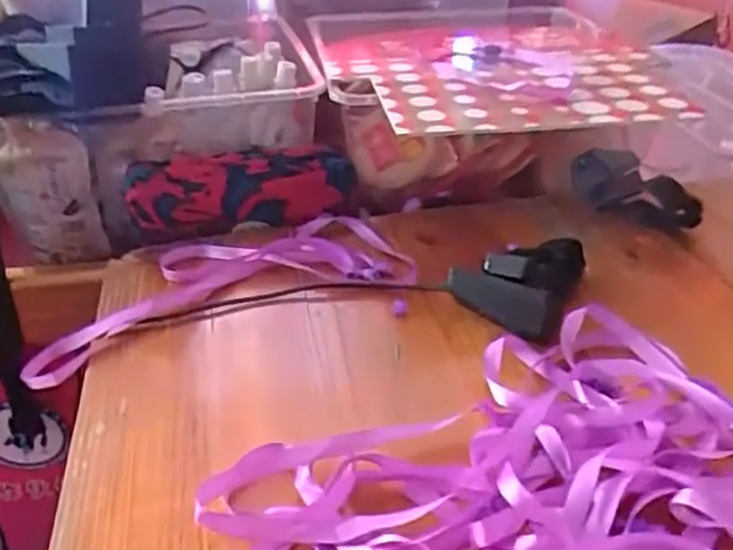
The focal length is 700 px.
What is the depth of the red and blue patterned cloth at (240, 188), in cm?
55.6
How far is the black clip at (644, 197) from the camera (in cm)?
55.7
